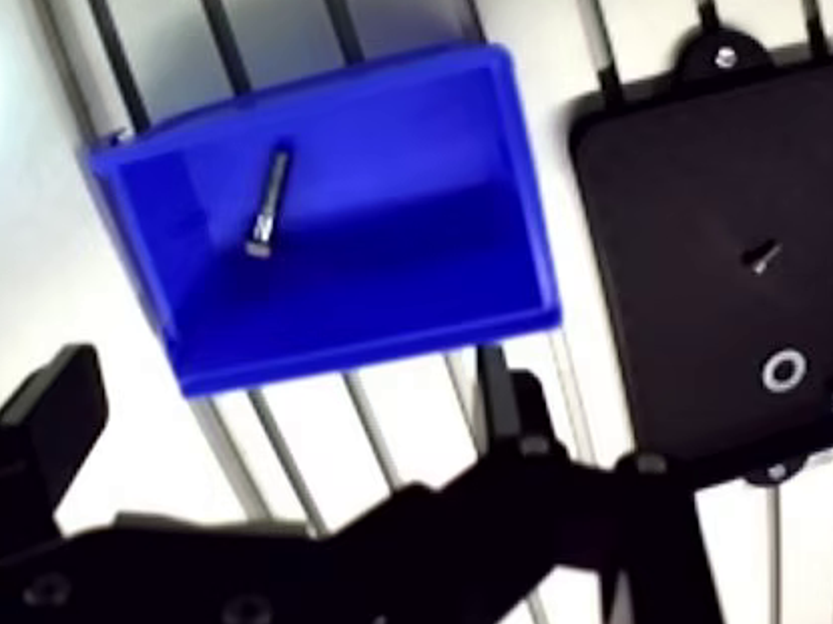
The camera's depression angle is 65°.
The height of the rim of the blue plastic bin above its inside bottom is 2.7 inches.
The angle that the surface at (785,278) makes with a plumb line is 89°.
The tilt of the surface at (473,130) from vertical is 88°.
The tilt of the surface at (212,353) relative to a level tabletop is 84°.
